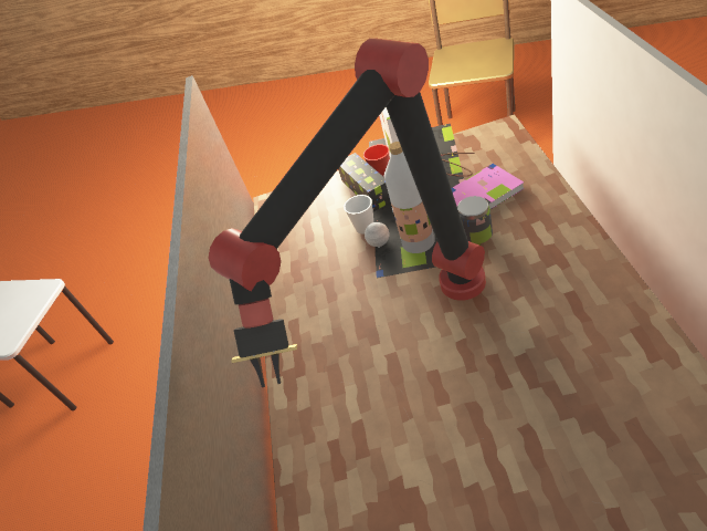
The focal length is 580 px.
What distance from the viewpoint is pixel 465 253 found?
1296 mm

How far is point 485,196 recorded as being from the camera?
1.58 metres

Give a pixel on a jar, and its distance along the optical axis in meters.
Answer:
(476, 219), 1.436 meters

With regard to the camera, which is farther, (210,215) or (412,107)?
(210,215)

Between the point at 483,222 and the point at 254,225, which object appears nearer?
the point at 254,225

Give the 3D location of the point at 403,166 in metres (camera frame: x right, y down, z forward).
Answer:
(0.117, -0.231, 1.357)

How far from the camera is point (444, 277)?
1399 mm

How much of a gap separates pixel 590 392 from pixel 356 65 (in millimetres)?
760

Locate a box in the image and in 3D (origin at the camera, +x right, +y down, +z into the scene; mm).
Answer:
[365,180], at (34, -245, 1683)

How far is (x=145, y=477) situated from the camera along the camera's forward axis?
2374 mm

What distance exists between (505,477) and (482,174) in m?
0.88

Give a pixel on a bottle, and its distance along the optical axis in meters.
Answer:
(407, 204), 1.411 meters

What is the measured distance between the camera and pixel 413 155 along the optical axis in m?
1.07

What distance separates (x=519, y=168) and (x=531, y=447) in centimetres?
85.3

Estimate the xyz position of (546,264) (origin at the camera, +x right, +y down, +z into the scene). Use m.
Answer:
(0.461, -0.001, 1.392)

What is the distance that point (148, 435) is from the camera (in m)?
2.52

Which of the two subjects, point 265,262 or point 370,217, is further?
point 370,217

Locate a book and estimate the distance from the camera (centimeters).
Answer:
(488,186), 160.8 centimeters

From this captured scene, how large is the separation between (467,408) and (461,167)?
807 mm

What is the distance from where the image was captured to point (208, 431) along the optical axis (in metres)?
0.94

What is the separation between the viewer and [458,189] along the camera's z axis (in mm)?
1630
